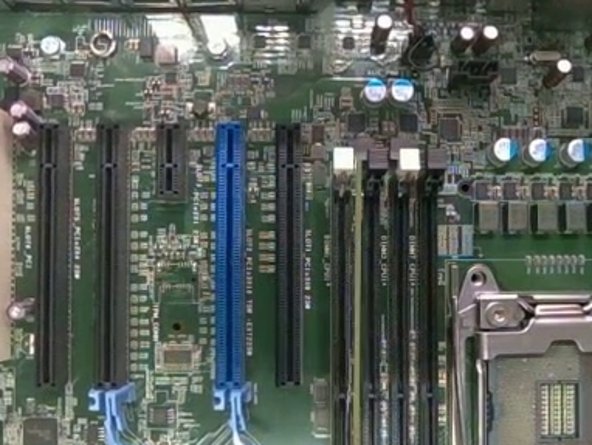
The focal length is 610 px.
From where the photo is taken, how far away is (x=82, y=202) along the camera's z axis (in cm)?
22.2

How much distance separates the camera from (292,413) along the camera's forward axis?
0.214 meters

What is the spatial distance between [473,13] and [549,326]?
0.117 m

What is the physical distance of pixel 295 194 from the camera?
0.717 feet

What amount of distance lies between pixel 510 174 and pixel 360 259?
6.5cm

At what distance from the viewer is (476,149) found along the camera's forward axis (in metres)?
0.221

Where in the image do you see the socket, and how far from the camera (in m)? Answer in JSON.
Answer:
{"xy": [558, 405], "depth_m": 0.211}

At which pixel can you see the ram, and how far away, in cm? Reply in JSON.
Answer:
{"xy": [358, 312], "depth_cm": 21.3}

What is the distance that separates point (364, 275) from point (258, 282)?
0.038 m

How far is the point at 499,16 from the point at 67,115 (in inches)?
6.36

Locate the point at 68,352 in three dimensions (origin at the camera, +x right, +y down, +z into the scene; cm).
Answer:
(-8.0, 4.6, 21.7)

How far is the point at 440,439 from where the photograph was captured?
212mm

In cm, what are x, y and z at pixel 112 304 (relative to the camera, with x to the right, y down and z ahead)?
(-6.4, 2.9, 21.5)

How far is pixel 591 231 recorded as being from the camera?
0.214 metres

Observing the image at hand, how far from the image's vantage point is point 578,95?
0.730 ft

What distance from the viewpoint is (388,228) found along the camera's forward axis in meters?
0.218
